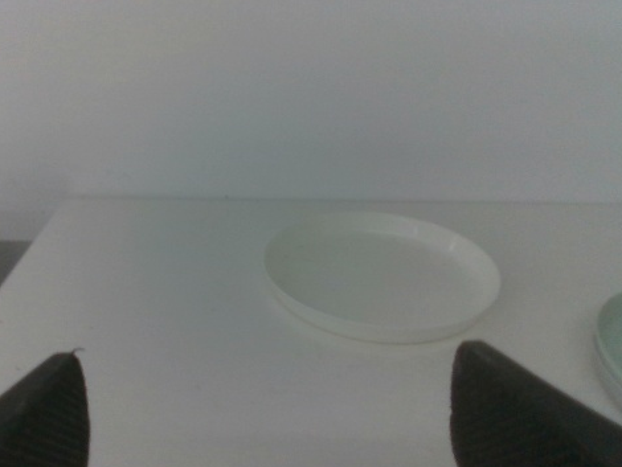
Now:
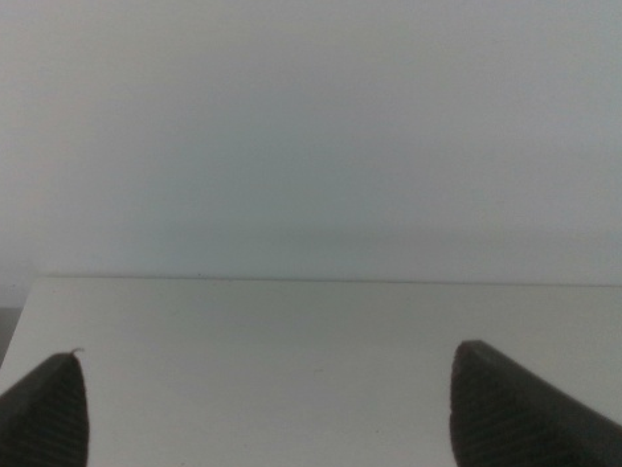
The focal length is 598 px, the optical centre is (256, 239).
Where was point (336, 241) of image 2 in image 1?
[358, 148]
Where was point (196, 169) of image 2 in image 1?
[218, 60]
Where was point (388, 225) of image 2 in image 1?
[410, 128]
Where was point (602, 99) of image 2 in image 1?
out of view
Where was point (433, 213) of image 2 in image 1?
[455, 113]
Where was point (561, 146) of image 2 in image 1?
[577, 34]
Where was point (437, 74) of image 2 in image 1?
out of view
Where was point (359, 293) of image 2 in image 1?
[383, 203]
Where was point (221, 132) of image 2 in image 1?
[244, 18]
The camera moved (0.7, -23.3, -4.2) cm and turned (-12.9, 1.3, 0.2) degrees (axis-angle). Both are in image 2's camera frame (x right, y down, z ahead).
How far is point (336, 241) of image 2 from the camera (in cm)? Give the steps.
In image 1: (358, 148)
Lens distortion: small
Corrected for the turn = (358, 148) rotated by (12.9, -1.3, -0.2) degrees = (349, 3)
Disparity in y = 3 - 241 = -238 px
Pixels from centre = 3 - 239 = -236 px
Depth = (focal length * move down - pixels from centre * move ahead) / disparity = (598 * (-23.3) - (-236) * (-4.2)) / (-238) = (-13933.4 - 991.2) / (-238) = -14924.6 / (-238) = 62.7 cm
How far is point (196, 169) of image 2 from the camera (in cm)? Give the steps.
In image 1: (218, 60)
Lens distortion: small
Corrected for the turn = (218, 60) rotated by (12.9, -1.3, -0.2) degrees = (199, -101)
Disparity in y = -101 - 169 = -270 px
Pixels from centre = -101 - 239 = -340 px
Depth = (focal length * move down - pixels from centre * move ahead) / disparity = (598 * (-23.3) - (-340) * (-4.2)) / (-270) = (-13933.4 - 1428) / (-270) = -15361.4 / (-270) = 56.9 cm
